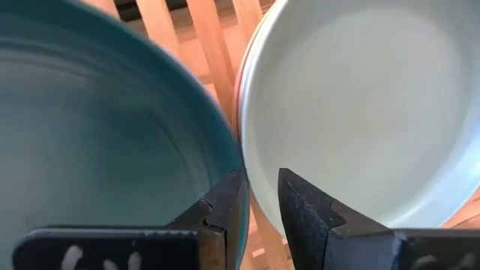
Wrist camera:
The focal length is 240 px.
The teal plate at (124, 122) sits 7 centimeters from the gripper's fingertips.
